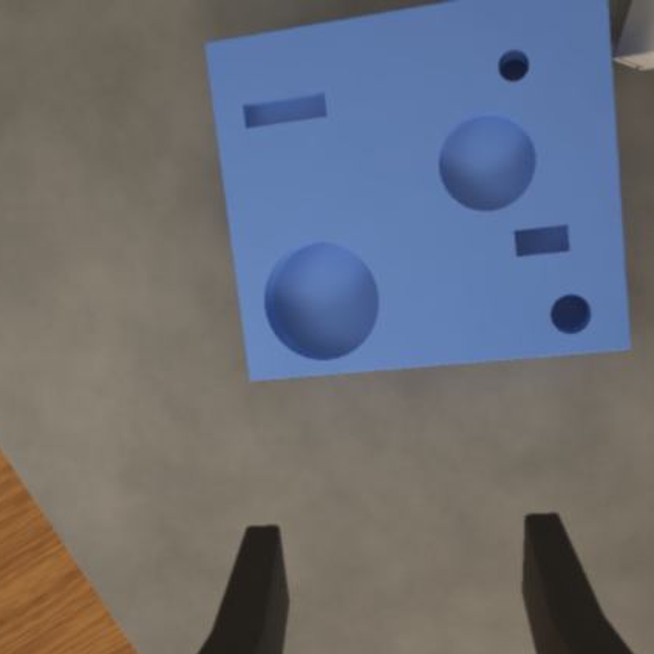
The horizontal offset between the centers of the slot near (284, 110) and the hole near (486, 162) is 8.3 cm.
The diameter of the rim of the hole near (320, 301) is 4.9 cm.
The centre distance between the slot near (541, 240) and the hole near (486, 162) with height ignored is 3.7 cm.
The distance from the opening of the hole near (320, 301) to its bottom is 1.4 cm.
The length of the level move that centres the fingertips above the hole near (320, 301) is 7.0 cm.
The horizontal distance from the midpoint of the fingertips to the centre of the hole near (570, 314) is 5.0 cm.
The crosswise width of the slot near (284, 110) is 0.9 cm.
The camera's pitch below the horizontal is 75 degrees.
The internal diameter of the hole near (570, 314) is 1.5 cm.
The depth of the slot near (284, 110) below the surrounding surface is 0.5 cm.
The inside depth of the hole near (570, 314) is 1.9 cm.
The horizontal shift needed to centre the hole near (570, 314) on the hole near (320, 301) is 10.1 cm.
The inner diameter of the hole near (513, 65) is 1.1 cm.
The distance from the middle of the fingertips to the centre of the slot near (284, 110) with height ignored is 13.3 cm.
